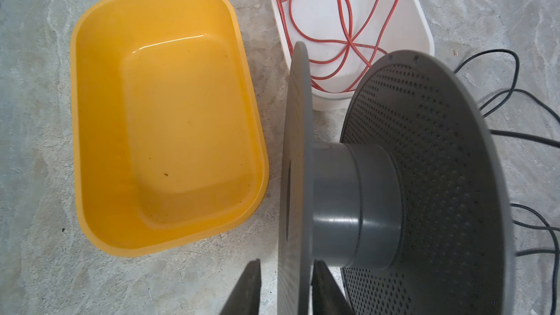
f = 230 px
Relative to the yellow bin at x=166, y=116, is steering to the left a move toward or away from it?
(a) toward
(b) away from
a

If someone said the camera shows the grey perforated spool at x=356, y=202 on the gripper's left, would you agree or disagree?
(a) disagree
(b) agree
a

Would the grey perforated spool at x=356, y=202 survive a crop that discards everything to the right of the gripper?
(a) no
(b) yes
a

